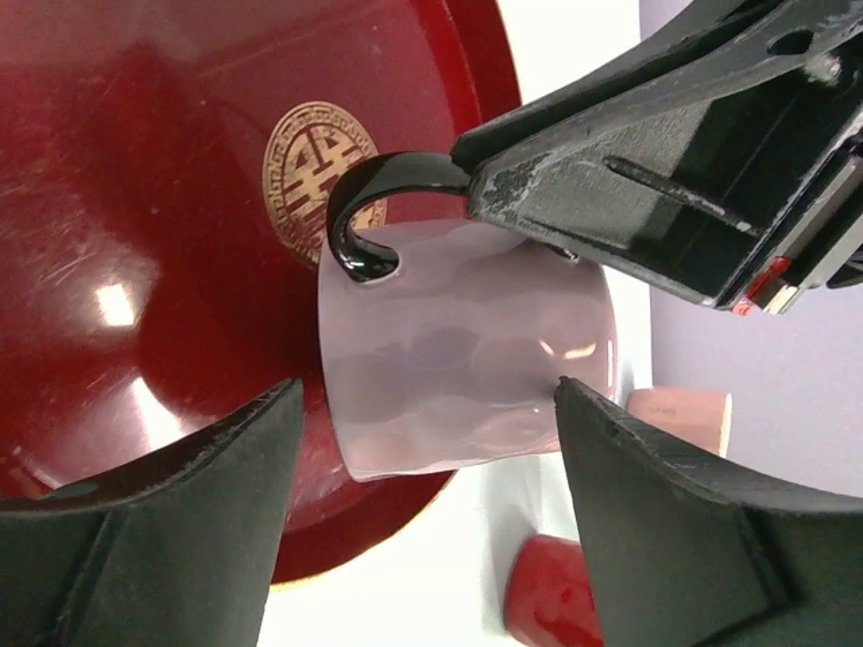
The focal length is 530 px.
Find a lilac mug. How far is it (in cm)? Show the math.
Position in the image: (456, 320)
Opposite edges: (445, 156), (483, 461)
Span in the image = √((483 - 445)² + (461 - 156)²) = 307 px
Physical span ≈ 9.2 cm
Distance = focal length · physical span / span in the image = 530 · 9.2 / 307 = 15.9 cm
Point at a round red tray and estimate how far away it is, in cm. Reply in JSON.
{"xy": [178, 138], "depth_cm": 16.2}
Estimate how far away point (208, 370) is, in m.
0.176
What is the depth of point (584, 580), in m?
0.375
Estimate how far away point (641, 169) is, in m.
0.132
